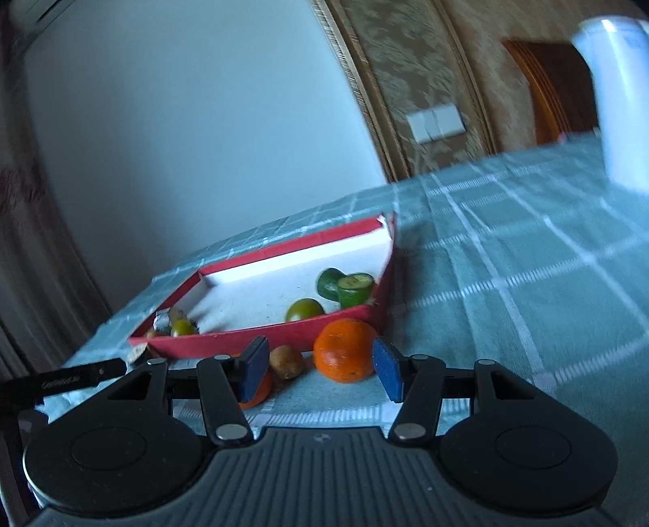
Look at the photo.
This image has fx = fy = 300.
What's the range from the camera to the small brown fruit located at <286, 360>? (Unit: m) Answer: 0.215m
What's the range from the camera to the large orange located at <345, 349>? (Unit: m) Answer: 0.183m
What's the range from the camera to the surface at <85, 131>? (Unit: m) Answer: 0.836m
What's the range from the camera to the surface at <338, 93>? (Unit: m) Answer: 0.845m
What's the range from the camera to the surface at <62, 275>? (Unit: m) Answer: 0.902m
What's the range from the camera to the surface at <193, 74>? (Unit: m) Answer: 0.802m
